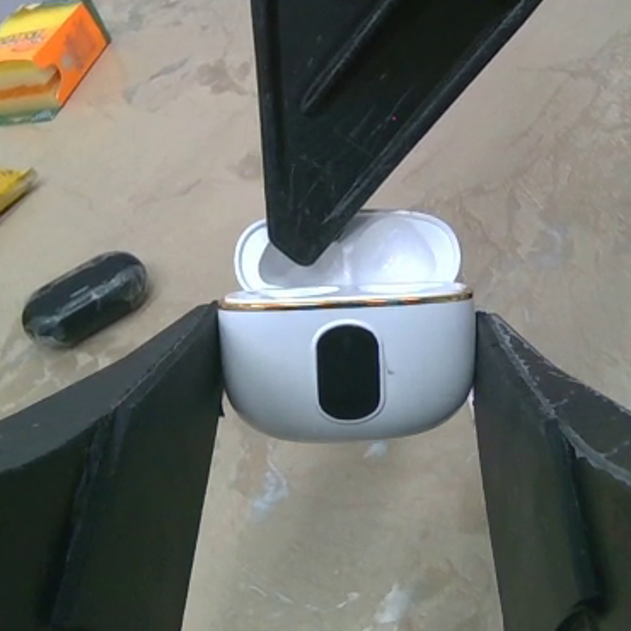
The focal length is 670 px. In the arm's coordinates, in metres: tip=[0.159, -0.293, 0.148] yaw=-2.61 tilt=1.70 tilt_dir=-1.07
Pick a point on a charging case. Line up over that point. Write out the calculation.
Charging case: at (348, 348)
Where the gripper would land: (347, 336)
Error right in the image ≈ 0.004 m
Error up in the image ≈ -0.014 m
Image right, in the arm's axes = (cos(yaw), sin(yaw)) = (cos(-2.61), sin(-2.61)) = (-0.862, -0.507)
Image up, in the arm's axes = (-sin(yaw), cos(yaw)) = (0.507, -0.862)
Move = error right × image right + error up × image up = 0.004 × (-0.862, -0.507) + (-0.014) × (0.507, -0.862) = (-0.011, 0.010) m
Goal = tip + move = (0.159, -0.293) + (-0.011, 0.010) = (0.148, -0.283) m
Length of the move = √((-0.011)² + 0.010²) = 0.015 m
Lined up before the move (within 0.02 m)? 0.015 < 0.02, so yes
